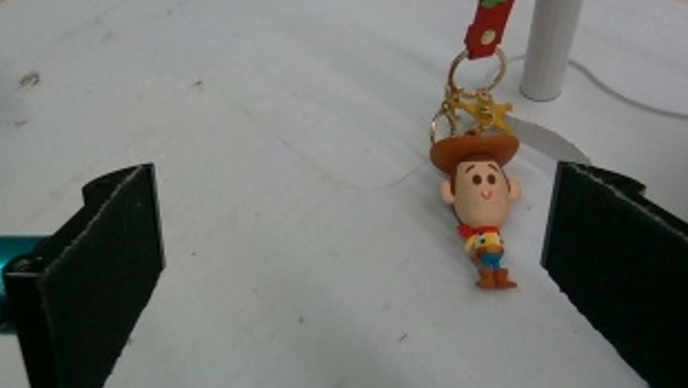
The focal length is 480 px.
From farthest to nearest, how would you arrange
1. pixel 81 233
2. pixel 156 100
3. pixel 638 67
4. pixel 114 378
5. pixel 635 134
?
pixel 156 100 > pixel 638 67 > pixel 635 134 > pixel 114 378 > pixel 81 233

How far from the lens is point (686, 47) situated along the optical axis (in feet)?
0.946

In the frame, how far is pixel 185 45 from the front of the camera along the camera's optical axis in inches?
14.15

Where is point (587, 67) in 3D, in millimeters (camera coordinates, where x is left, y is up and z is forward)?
(-139, 74, 288)

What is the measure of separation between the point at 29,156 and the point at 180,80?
0.371ft

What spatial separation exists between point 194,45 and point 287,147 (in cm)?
14.4

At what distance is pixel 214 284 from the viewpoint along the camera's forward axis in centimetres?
22.8

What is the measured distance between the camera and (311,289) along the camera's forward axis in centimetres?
22.1

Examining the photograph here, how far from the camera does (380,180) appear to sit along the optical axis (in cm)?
25.5

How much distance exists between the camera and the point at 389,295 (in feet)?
0.705

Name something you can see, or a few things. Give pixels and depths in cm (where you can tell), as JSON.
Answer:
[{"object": "white upright post", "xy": [560, 5], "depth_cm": 21.9}, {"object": "thin white cord", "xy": [631, 100]}, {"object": "small cowboy figure keychain", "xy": [480, 213], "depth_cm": 21.6}]

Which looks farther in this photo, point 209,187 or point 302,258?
point 209,187

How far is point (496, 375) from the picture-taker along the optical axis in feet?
0.626

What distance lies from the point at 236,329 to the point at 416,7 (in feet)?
0.842

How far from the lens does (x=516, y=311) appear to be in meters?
0.205

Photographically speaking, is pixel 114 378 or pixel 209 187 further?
pixel 209 187

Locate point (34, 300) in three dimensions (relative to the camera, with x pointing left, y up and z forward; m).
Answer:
(0.040, -0.014, 0.059)

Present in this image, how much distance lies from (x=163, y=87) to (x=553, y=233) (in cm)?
29.7
